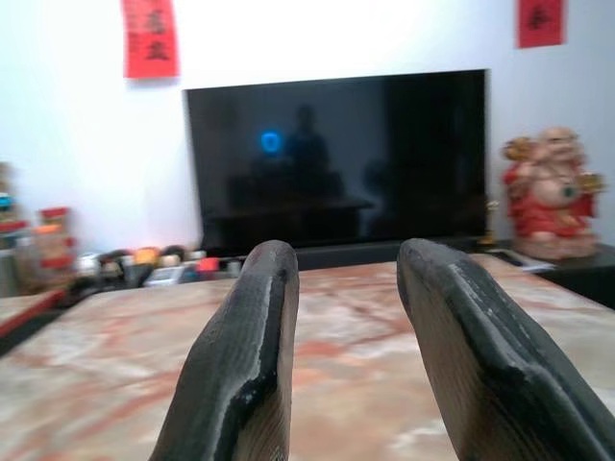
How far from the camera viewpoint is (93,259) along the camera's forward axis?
55.88 inches

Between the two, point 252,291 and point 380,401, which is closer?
point 252,291

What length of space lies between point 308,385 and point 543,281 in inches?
18.55

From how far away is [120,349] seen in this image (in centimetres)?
53.6

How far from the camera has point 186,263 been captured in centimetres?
138.9

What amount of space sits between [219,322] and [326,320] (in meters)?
0.511

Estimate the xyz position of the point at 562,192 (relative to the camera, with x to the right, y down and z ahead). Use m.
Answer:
(0.830, -0.116, 1.268)

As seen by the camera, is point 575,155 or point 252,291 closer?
point 252,291

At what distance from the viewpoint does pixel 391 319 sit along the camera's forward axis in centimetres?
54.7

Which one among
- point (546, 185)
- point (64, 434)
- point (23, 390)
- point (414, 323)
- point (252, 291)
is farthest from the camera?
point (546, 185)

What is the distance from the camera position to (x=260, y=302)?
0.226 ft

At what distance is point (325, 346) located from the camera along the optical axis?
48.9 centimetres

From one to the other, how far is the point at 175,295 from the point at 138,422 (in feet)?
1.525

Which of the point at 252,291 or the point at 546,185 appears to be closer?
the point at 252,291

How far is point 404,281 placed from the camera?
9.9 cm

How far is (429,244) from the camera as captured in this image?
3.68 inches

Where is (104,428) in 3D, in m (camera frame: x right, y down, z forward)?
(-0.195, 0.192, 0.370)

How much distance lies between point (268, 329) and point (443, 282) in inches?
1.35

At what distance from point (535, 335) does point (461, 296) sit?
12mm

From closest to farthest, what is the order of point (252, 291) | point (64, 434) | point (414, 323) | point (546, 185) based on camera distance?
point (252, 291) → point (414, 323) → point (64, 434) → point (546, 185)

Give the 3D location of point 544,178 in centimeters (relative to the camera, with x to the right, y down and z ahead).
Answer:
(78.1, -16.5, 128.4)

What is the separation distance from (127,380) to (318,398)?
0.758 feet

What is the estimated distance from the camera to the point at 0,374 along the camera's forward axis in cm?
50.1
